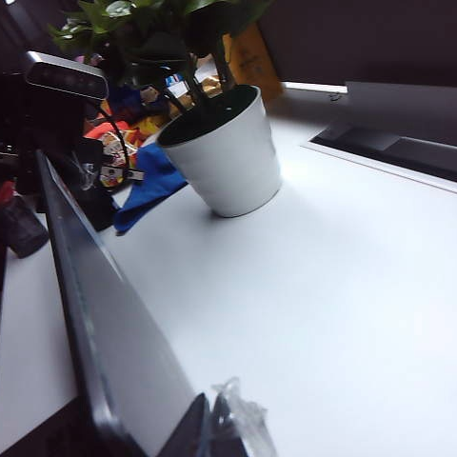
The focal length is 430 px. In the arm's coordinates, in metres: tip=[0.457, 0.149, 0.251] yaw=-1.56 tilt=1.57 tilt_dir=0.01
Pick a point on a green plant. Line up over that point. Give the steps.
Green plant: at (148, 40)
Spot straight below the gripper: below the picture
Offset right in the picture ≈ -0.090 m
Offset up in the picture ≈ 0.401 m
Picture right, in the arm's axes = (cos(yaw), sin(yaw)) = (cos(-1.56), sin(-1.56)) = (0.011, -1.000)
Picture up, in the arm's axes = (-sin(yaw), cos(yaw)) = (1.000, 0.011)
Move = offset right · picture right + offset up · picture up = -0.090 · (0.011, -1.000) + 0.401 · (1.000, 0.011) = (0.400, 0.094) m
Goal = tip + move = (0.457, 0.149) + (0.400, 0.094) = (0.857, 0.243) m
Distance to move = √(0.400² + 0.094²) = 0.411 m
Lined up before moving (within 0.02 m)? 0.411 ≥ 0.02, so no
